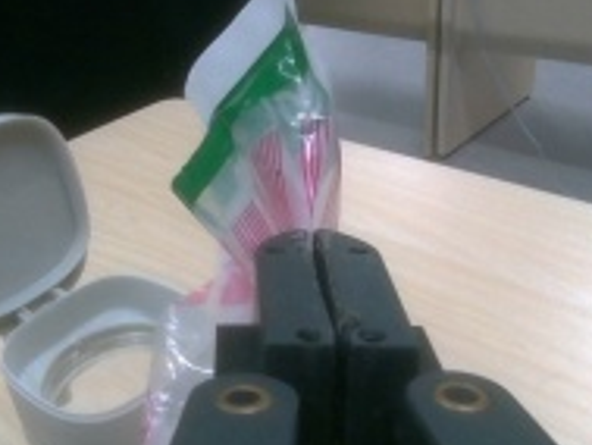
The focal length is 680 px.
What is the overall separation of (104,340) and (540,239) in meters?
0.316

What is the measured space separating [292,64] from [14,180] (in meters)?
0.155

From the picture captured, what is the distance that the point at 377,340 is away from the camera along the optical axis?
82 mm

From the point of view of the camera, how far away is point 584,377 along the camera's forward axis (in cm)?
36.6

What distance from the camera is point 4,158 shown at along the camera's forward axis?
259 millimetres

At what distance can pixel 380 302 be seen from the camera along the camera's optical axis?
0.090 meters

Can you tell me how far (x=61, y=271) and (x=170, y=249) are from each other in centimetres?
21.0

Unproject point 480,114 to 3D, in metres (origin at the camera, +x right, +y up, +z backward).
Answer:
(0.546, 0.321, -2.080)

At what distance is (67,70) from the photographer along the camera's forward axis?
103.4 centimetres

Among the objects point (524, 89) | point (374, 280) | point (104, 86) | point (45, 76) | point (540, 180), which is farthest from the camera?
point (524, 89)

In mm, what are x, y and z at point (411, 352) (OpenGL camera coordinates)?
(13, -15, -80)

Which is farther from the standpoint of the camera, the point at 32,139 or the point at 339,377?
the point at 32,139

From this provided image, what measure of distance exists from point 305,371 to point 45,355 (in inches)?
8.72

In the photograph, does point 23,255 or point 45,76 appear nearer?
point 23,255

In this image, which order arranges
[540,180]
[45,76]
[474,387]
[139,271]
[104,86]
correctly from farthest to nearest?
[540,180]
[104,86]
[45,76]
[139,271]
[474,387]

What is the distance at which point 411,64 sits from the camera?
2.680 meters

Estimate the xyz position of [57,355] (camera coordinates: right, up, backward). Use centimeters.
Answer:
(-9.9, -5.5, -27.6)

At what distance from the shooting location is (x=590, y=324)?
0.401 meters

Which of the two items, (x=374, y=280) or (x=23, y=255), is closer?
(x=374, y=280)

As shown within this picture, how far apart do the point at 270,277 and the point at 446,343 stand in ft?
1.037

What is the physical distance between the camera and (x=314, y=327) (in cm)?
8.4

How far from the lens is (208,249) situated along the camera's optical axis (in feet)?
1.632

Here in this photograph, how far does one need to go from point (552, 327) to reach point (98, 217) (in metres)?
0.346
